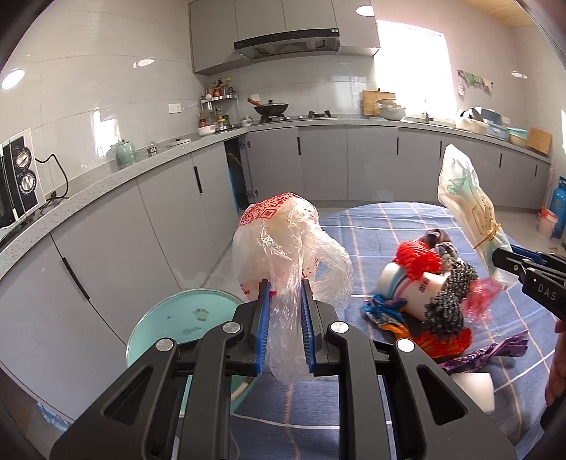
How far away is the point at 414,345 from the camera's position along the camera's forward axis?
0.059m

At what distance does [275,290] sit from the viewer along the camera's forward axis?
0.107 m

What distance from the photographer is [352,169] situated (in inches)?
66.48

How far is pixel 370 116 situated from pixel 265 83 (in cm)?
112.3

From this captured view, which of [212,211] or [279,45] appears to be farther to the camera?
[279,45]

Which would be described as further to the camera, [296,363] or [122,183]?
[122,183]

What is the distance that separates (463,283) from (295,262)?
0.660 feet

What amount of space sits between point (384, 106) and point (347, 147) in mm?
515

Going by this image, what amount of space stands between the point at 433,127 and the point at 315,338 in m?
1.977

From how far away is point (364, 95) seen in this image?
172.3 centimetres

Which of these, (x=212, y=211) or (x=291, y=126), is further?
(x=291, y=126)

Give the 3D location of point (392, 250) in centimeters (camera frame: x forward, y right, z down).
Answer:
(36.7, 20.1, 3.3)

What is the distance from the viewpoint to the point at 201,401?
41 mm

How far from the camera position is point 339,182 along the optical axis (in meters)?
1.771

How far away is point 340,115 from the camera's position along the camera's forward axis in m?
1.909

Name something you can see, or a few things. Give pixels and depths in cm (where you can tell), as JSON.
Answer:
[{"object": "microwave", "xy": [17, 180]}, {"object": "blue checked tablecloth", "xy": [382, 226], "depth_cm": 43.6}, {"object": "teal bin", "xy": [180, 318], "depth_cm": 35.0}]

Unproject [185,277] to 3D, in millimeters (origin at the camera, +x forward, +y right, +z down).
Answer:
(967, -473, 215)

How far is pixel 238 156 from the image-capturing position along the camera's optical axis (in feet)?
5.858
